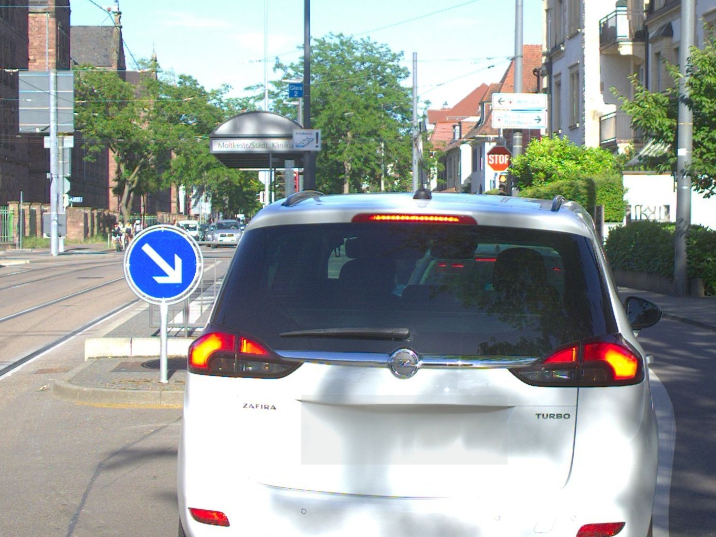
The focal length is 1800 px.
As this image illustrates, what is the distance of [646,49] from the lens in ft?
208

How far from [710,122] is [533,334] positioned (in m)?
29.3

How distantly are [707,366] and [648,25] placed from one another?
157 feet

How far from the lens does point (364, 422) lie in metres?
6.39

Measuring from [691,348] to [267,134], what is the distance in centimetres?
1161

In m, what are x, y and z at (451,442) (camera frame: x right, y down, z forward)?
(0.33, 0.60, 6.25)

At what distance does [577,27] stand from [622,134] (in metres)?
8.69

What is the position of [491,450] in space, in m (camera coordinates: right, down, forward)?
(0.45, 0.61, 6.08)

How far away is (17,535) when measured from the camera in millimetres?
8708

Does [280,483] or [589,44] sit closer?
[280,483]

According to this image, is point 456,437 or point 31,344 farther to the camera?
point 31,344

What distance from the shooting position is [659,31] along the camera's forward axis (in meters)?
63.3

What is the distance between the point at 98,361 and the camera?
1900cm

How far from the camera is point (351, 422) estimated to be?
21.0 feet

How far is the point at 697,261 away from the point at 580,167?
22549mm

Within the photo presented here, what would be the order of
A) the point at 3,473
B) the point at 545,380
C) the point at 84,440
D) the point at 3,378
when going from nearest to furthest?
the point at 545,380 → the point at 3,473 → the point at 84,440 → the point at 3,378

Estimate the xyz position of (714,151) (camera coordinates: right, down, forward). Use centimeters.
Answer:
(692, -227, 3486)

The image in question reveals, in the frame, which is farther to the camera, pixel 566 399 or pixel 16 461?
pixel 16 461

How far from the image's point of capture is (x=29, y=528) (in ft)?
29.3

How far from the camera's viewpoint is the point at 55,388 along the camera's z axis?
15656mm

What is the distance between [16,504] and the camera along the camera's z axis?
9662 mm

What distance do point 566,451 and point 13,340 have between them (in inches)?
668

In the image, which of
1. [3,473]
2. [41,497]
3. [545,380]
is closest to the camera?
[545,380]
